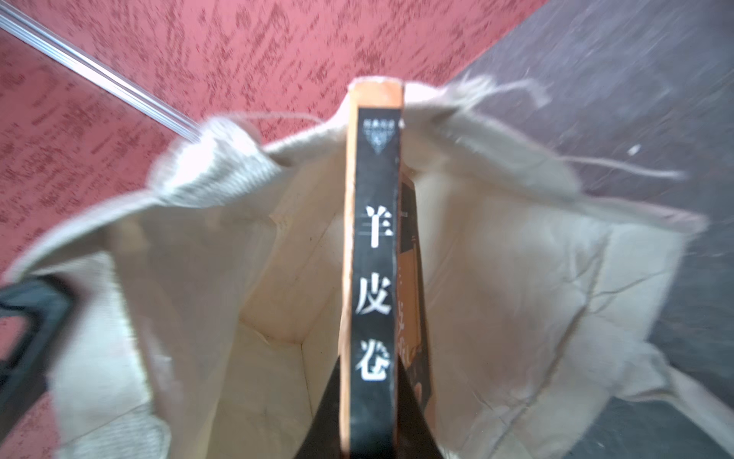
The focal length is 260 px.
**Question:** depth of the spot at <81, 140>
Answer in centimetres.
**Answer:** 52.6 centimetres.

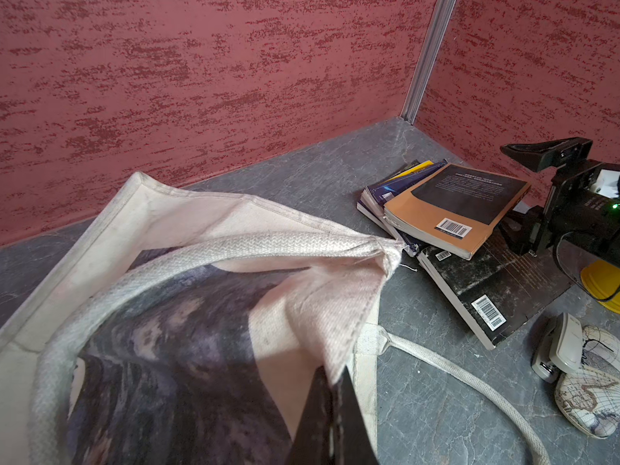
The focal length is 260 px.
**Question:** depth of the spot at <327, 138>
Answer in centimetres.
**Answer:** 70.2 centimetres.

